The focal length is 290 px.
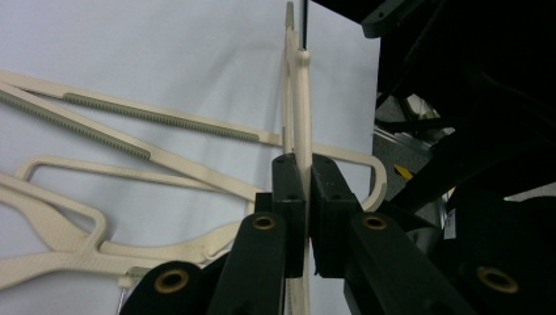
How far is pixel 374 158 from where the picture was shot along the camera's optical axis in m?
0.295

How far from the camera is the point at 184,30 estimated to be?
0.960 ft

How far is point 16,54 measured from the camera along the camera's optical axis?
215 millimetres

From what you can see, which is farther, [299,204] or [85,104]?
[85,104]

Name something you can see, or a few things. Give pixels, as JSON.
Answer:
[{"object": "hanger bar", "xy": [298, 99]}]

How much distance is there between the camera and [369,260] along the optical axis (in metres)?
0.060

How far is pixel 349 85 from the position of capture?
347 millimetres

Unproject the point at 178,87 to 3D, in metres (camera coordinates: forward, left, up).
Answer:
(0.255, 0.089, 0.063)

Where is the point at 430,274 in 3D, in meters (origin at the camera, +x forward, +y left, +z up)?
(0.053, -0.029, -0.022)

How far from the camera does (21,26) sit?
0.749 feet

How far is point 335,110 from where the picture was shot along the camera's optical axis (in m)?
0.316

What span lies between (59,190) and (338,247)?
0.614 ft

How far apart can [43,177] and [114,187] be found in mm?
41

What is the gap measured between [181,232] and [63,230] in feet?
0.223

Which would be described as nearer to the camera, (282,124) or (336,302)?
(336,302)

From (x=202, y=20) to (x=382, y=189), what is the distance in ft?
0.856

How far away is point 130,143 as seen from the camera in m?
0.210

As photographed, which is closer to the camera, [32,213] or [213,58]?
[32,213]
